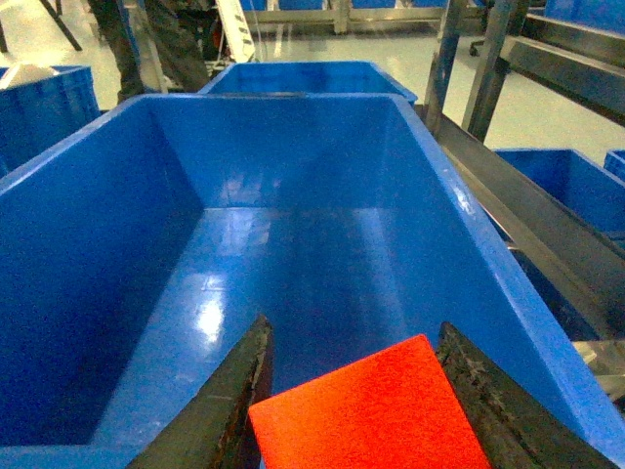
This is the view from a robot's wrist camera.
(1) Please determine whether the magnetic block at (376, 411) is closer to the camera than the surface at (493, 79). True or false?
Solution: True.
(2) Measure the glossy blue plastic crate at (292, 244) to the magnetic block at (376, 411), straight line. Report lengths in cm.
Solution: Approximately 46.3 centimeters.
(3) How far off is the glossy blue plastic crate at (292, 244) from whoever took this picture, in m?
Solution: I'd estimate 0.530 meters.
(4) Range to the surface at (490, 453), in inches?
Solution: Looks like 2.8 inches.
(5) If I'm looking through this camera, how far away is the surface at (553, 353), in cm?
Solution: Looks like 16.4 centimeters.
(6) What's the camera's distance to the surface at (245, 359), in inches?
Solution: It's roughly 3.1 inches from the lens.
